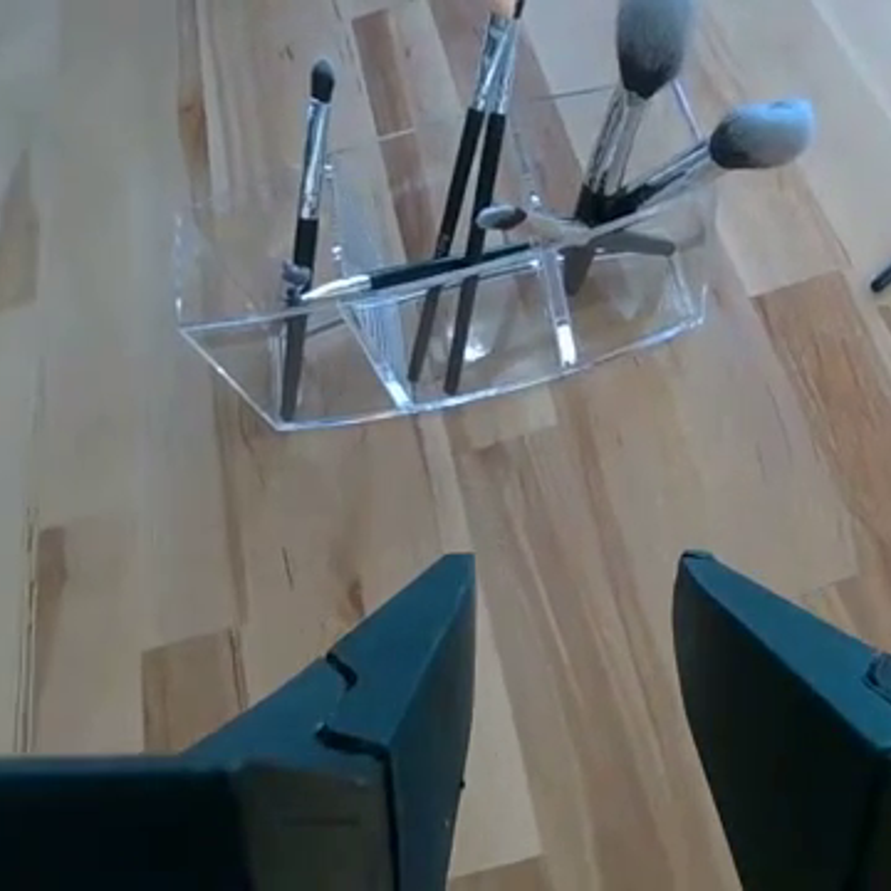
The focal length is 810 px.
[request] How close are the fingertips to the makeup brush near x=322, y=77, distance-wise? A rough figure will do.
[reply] About 22 cm straight-line.
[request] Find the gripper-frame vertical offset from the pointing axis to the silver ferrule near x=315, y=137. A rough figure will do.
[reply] Go 6 cm up.
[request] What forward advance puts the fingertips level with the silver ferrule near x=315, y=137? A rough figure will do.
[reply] The silver ferrule near x=315, y=137 is 20 cm ahead.
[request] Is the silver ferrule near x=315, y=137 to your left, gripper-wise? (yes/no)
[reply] Yes.
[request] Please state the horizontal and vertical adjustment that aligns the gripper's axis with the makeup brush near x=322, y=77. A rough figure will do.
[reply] The gripper should go 7 cm left and 8 cm up.
